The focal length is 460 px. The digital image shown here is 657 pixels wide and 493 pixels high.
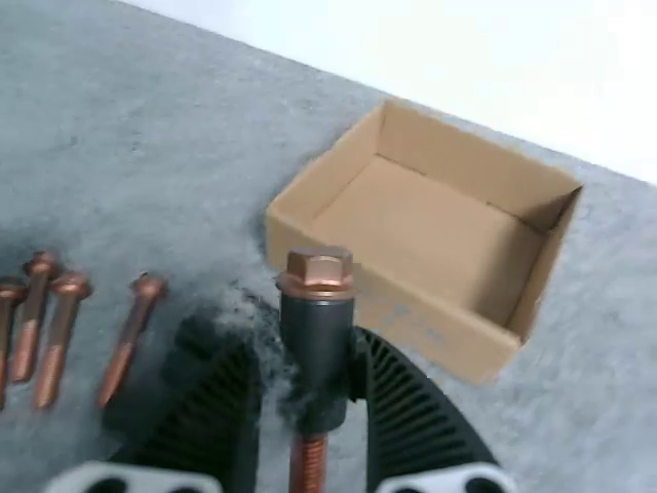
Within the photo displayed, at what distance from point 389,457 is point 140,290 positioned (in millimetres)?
221

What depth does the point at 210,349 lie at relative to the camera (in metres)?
0.244

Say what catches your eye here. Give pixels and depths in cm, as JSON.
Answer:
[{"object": "black sleeve", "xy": [316, 344], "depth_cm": 11.2}, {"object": "box", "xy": [431, 324], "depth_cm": 24.7}, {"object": "copper bolt", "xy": [319, 270], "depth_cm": 11.2}]

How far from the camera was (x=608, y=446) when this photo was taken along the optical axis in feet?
0.817

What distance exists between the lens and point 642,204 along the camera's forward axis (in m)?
0.390

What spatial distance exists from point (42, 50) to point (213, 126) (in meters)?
0.203

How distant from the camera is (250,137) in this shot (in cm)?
38.8

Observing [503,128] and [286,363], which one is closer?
[286,363]

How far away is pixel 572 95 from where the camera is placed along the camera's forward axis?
1.308 feet

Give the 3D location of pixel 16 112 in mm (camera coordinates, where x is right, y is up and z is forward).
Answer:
(-262, 109, 375)

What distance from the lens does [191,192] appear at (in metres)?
0.337

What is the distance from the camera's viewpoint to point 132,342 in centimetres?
25.0

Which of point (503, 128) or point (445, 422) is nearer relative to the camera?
point (445, 422)

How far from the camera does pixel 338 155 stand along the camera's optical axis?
1.031 feet

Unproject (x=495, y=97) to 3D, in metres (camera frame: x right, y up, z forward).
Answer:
(0.141, 0.137, 0.425)

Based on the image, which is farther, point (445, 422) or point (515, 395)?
point (515, 395)

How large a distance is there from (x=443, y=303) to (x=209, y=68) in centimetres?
34.5

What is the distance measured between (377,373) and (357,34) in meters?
0.401
